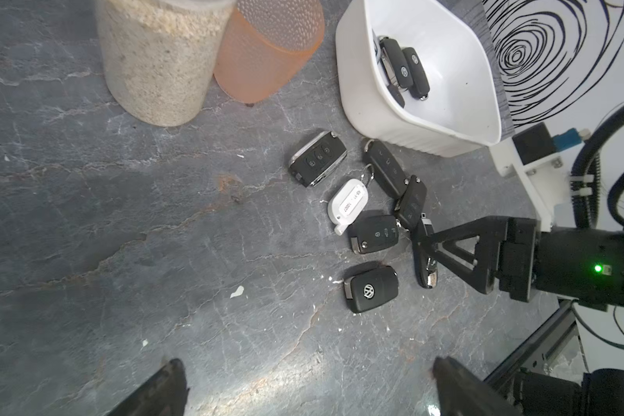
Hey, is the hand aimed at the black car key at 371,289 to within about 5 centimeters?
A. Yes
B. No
B

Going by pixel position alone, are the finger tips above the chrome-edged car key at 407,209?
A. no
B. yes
A

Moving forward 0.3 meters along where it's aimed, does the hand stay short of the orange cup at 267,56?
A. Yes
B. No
B

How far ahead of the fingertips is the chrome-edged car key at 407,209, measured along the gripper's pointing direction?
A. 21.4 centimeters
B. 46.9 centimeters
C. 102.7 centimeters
A

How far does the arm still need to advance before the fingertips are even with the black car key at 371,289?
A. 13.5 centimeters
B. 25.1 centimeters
A

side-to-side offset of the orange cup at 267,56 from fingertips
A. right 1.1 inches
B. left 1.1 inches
B

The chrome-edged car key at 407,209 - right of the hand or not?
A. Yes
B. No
A

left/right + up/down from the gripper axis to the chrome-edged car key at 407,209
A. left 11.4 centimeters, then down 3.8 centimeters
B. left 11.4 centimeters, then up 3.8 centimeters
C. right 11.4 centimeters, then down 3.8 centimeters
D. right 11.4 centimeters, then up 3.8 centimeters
C

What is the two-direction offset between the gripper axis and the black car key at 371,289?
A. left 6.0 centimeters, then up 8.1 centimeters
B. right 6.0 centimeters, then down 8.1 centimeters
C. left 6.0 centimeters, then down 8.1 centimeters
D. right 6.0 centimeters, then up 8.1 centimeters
B

